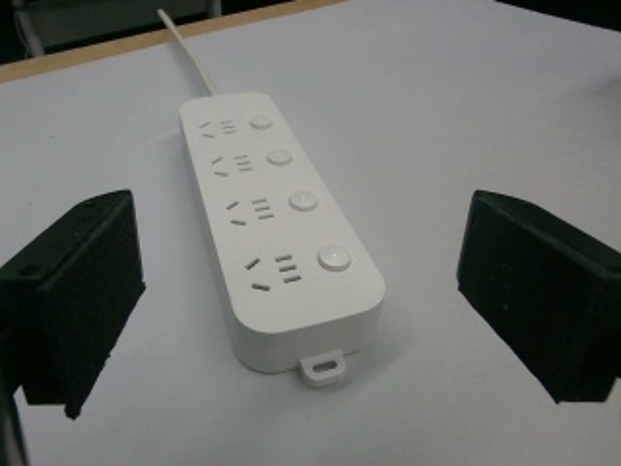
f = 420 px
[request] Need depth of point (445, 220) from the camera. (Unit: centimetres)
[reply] Depth: 27.2 cm.
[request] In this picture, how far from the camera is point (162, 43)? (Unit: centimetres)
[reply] Its depth is about 48.5 cm.
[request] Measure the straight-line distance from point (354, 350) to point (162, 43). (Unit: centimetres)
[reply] They're about 44.8 cm apart.
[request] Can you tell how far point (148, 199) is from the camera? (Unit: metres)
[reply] Depth: 0.264 m.
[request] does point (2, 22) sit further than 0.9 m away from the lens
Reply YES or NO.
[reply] YES
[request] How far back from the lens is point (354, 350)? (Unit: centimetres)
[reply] 19.5 cm from the camera.
